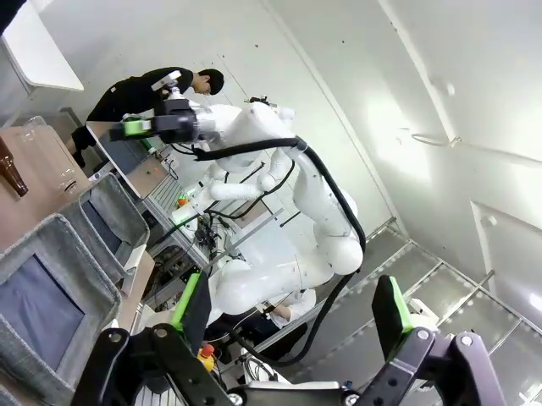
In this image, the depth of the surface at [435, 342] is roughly 8.5cm.
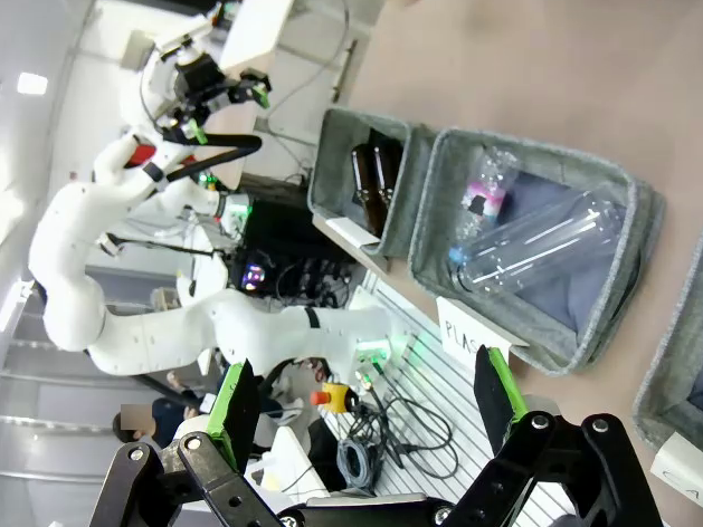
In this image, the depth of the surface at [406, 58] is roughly 78.6cm.
